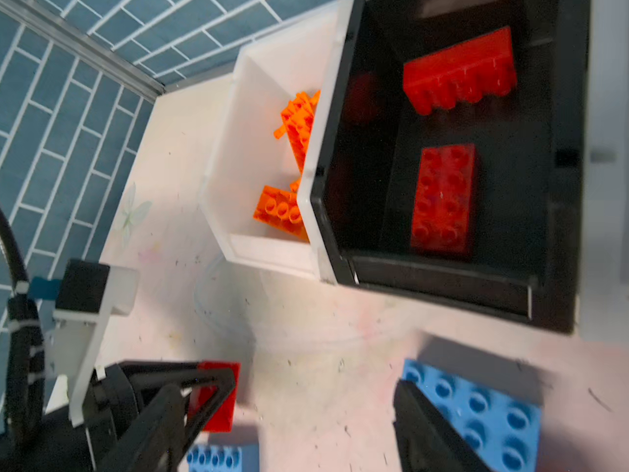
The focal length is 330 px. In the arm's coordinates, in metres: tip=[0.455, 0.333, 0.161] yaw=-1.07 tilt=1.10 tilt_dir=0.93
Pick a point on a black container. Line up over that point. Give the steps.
Black container: pixel (440, 280)
Spot straight below the gripper: (440, 396)
Offset right in the picture ≈ 0.023 m
Offset up in the picture ≈ 0.051 m
Picture right, in the arm's axes = (cos(yaw), sin(yaw)) = (cos(-1.07), sin(-1.07)) = (0.480, -0.877)
Picture up, in the arm's axes = (-sin(yaw), cos(yaw)) = (0.877, 0.480)
Move = offset right · picture right + offset up · picture up = 0.023 · (0.480, -0.877) + 0.051 · (0.877, 0.480) = (0.056, 0.004) m
Goal = tip + move = (0.455, 0.333) + (0.056, 0.004) = (0.511, 0.337) m
Distance to move = √(0.056² + 0.004²) = 0.056 m
Lined up before moving (within 0.02 m)? 0.056 ≥ 0.02, so no
